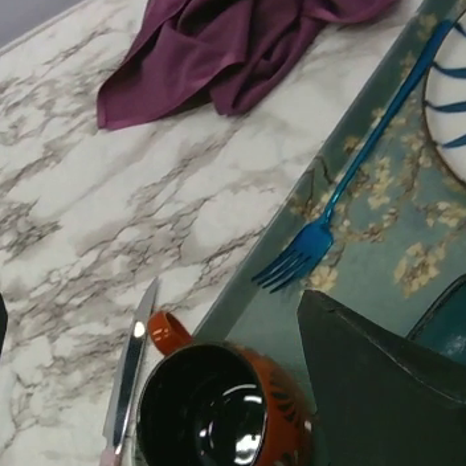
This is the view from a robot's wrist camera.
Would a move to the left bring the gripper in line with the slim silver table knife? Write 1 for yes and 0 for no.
1
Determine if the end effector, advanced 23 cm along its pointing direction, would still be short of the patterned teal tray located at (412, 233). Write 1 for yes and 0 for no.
0
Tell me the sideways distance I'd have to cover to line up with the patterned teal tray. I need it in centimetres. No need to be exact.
14 cm to the right
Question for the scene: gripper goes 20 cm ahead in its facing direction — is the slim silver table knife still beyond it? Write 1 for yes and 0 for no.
0
